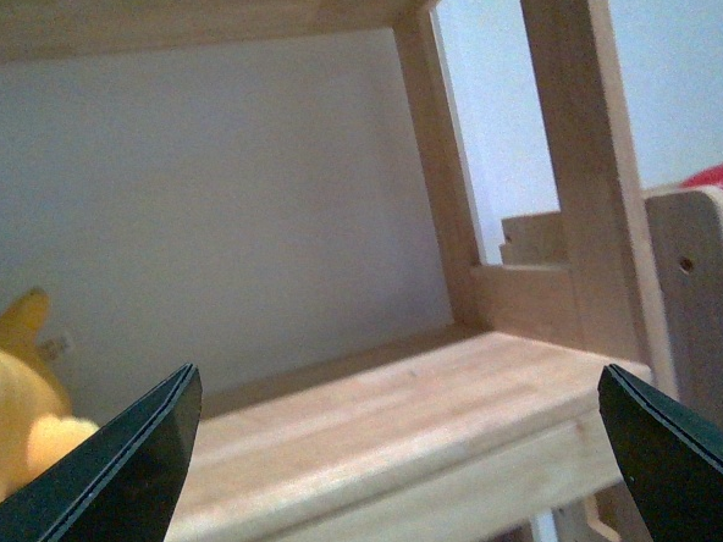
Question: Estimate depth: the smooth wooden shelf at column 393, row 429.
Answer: 30.7 centimeters

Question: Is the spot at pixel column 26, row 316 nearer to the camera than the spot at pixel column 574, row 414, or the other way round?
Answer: the spot at pixel column 574, row 414

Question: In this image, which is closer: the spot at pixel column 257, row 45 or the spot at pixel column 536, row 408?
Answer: the spot at pixel column 536, row 408

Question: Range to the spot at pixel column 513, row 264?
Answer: 51.4 centimeters

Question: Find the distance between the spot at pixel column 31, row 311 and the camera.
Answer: 36.2 centimeters

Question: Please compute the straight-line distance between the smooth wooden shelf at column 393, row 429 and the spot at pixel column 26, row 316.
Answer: 28.4 centimeters

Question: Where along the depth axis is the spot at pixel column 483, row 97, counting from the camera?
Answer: 58.3 centimeters

